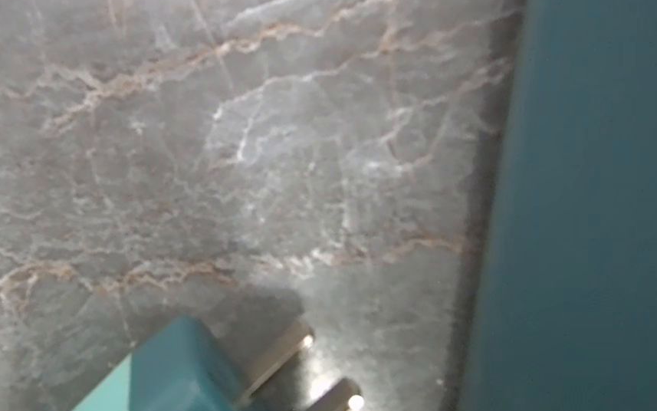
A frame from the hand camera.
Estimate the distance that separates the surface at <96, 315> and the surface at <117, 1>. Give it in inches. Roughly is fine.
2
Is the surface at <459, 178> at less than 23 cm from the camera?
Yes
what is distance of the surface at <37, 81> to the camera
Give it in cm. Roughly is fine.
8
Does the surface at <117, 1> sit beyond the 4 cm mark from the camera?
Yes
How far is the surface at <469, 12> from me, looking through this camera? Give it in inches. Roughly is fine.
4
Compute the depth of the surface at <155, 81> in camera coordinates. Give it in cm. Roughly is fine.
9
